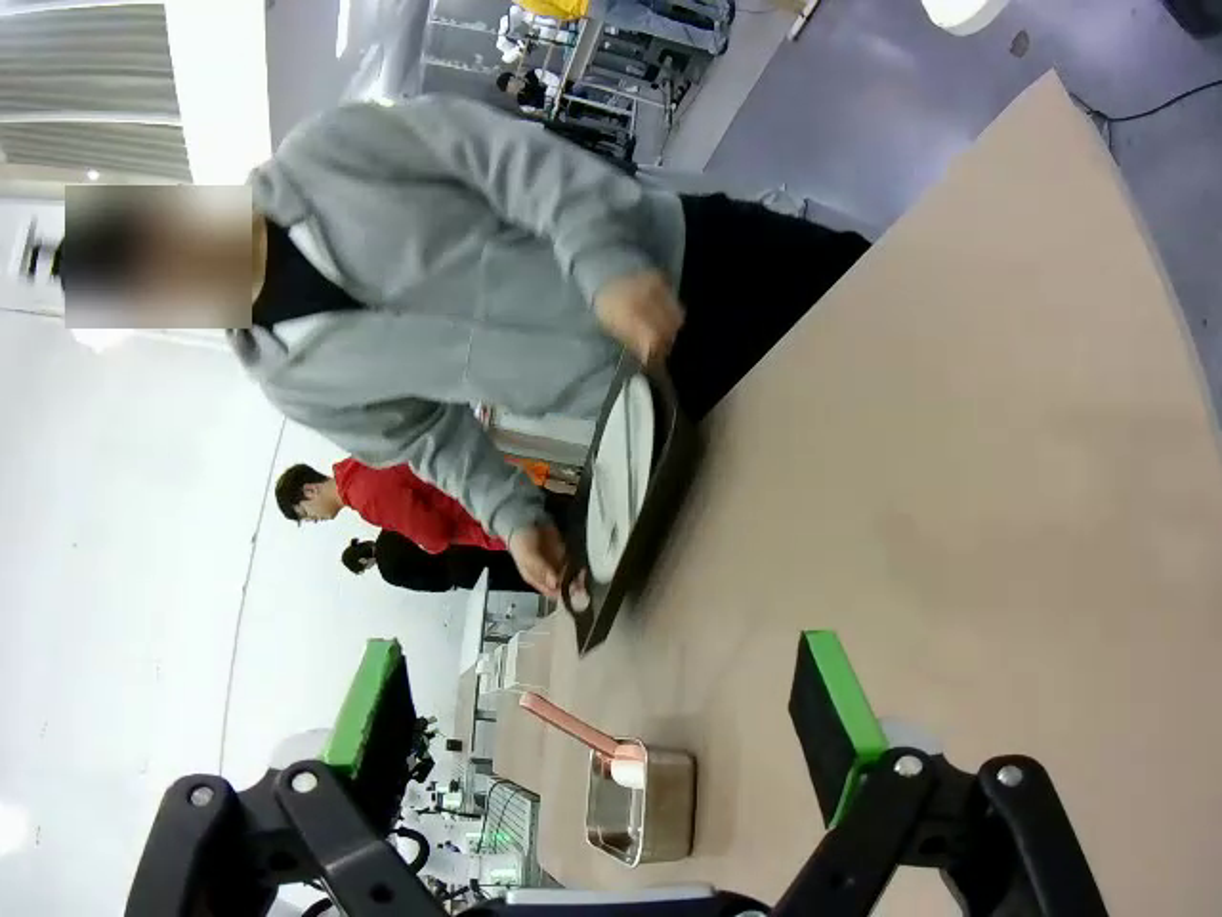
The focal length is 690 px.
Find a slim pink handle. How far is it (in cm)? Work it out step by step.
Position in the image: (558, 717)
Endpoints: (521, 696), (616, 751)
Span in the image = √((616 − 521)² + (751 − 696)²) = 110 px
Actual span ≈ 10.9 cm
Distance = focal length × actual span / span in the image = 690 × 10.9 / 110 = 68.4 cm
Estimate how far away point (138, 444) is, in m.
4.423
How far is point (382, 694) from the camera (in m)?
0.117
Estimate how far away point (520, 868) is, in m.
2.048
